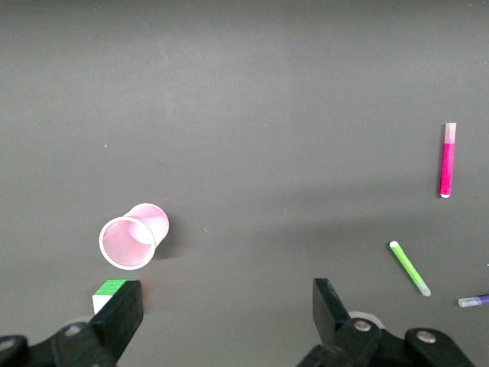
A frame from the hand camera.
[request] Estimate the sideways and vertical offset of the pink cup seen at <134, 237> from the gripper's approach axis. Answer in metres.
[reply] 0.204 metres left, 0.068 metres down
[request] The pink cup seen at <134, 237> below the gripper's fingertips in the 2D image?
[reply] no
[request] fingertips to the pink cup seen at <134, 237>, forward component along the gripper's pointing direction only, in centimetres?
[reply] 38.9 centimetres
